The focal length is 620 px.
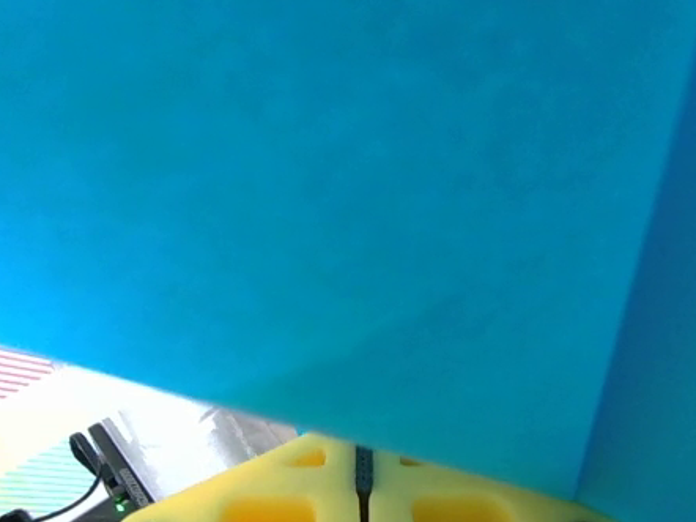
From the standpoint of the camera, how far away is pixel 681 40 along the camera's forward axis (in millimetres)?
41

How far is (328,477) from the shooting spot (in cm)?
7.5

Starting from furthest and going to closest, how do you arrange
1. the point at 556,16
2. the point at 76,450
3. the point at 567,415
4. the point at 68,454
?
the point at 68,454 → the point at 76,450 → the point at 567,415 → the point at 556,16

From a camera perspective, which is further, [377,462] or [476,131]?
[377,462]

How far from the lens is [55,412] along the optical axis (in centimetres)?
73.4

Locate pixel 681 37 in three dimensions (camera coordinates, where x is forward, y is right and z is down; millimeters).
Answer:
(41, 23, -15)

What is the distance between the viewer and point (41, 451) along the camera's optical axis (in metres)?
0.74

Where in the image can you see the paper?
[334,79]

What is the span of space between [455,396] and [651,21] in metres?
0.04

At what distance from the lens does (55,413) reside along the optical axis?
2.411 ft

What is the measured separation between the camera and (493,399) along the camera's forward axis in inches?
2.46

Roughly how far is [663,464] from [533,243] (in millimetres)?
25

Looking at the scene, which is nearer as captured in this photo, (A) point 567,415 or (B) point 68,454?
(A) point 567,415

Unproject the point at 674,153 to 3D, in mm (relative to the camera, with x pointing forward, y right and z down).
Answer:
(45, 25, -8)

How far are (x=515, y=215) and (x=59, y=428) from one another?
803 millimetres

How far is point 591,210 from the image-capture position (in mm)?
49

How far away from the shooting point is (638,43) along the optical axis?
4.2 cm

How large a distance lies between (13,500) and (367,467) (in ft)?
2.62
